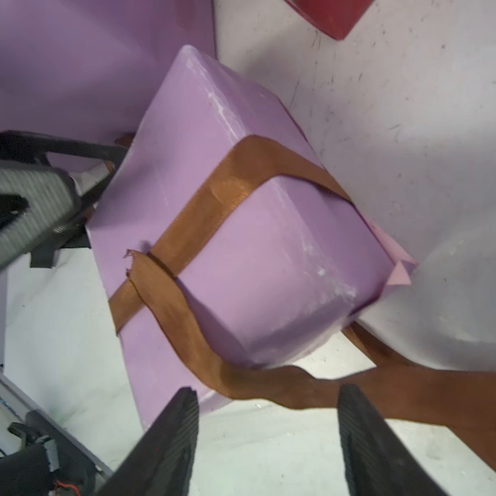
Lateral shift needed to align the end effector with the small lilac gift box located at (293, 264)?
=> Right 9 mm
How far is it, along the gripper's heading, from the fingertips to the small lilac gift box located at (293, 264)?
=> 20 mm
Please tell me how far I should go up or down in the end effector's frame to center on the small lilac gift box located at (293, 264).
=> Up 39 mm
